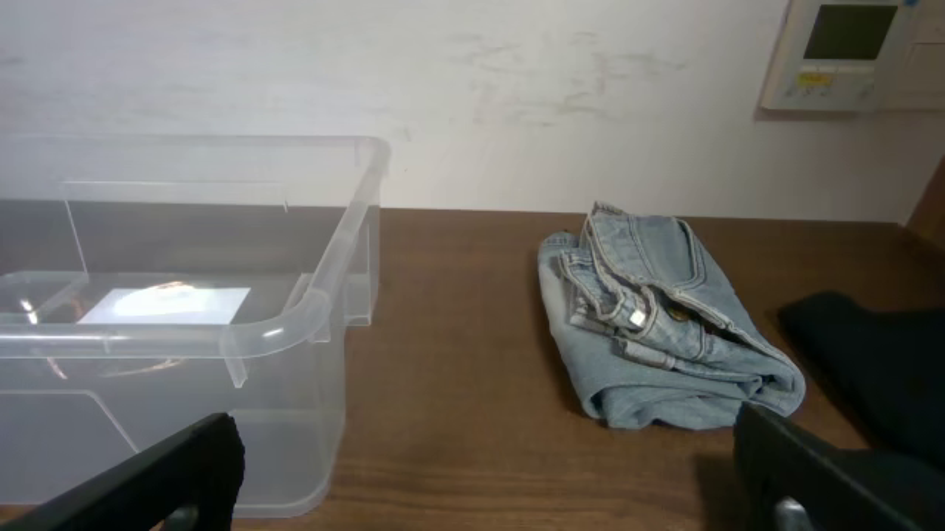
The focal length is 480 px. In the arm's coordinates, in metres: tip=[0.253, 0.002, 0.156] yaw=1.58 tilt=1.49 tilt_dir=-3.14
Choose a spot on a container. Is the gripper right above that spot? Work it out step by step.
Container: at (319, 301)
Going straight down, the gripper lands: below the image
Gap right in the image ≈ -0.061 m
Gap up in the image ≈ 0.101 m
Image right, in the arm's axes = (cos(yaw), sin(yaw)) = (cos(1.58), sin(1.58)) = (-0.009, 1.000)
Image up, in the arm's axes = (-sin(yaw), cos(yaw)) = (-1.000, -0.009)
Move = gap right × image right + gap up × image up = -0.061 × (-0.009, 1.000) + 0.101 × (-1.000, -0.009) = (-0.100, -0.062) m
Goal = tip + move = (0.253, 0.002) + (-0.100, -0.062) = (0.153, -0.060) m
Distance to move = √((-0.100)² + (-0.062)²) = 0.118 m
Lined up (within 0.02 m)? 0.118 ≥ 0.02, so no
